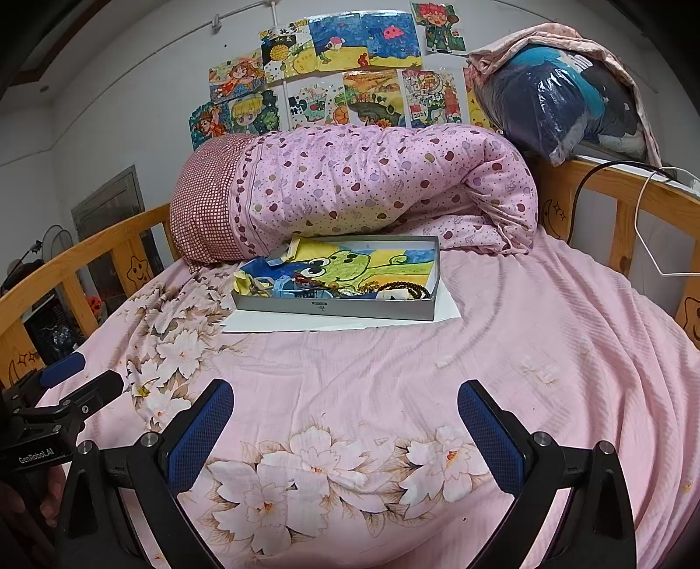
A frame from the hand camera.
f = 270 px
From the viewpoint of this photo, point (413, 420) is 0.225 m away.
The camera's distance to point (253, 194) comes out to 0.562 m.
Of point (182, 350) and point (374, 248), the lower depth value goes to point (182, 350).
Measured from the camera, point (124, 321) is 0.432 m away.
From the lens, point (412, 273) is about 0.470 m away.
The camera sees point (477, 355) at a depth of 0.274 m.
